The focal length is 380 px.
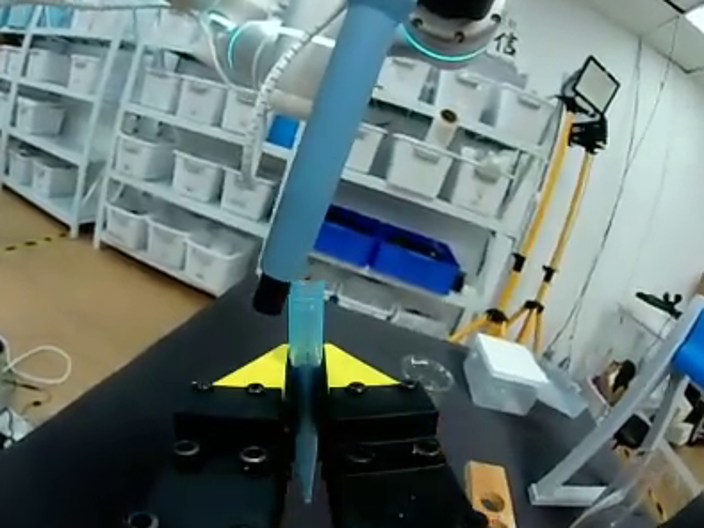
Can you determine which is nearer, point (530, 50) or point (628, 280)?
point (530, 50)

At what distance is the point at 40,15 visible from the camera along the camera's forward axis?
178.3 centimetres

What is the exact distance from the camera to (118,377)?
32.4 centimetres

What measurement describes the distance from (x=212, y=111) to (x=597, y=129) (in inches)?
81.12

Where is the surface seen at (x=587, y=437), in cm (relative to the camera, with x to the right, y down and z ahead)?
(25.8, 19.6, 31.9)

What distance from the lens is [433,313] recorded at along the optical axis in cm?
228.8

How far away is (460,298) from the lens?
189.3 centimetres

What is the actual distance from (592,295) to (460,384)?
2.294m

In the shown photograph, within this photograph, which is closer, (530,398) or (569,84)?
(530,398)

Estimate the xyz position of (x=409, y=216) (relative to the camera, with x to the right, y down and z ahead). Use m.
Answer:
(0.359, -0.290, 2.331)

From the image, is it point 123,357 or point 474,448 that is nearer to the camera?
point 474,448

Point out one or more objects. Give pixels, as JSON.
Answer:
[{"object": "tube", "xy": [305, 332]}]

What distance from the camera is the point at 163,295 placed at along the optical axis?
1.904 m

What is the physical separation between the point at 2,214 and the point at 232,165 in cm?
179.5

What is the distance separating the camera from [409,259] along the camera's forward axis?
5.818ft

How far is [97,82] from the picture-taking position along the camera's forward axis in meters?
1.790

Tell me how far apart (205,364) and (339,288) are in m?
1.706

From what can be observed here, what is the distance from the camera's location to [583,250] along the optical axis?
2.193 metres
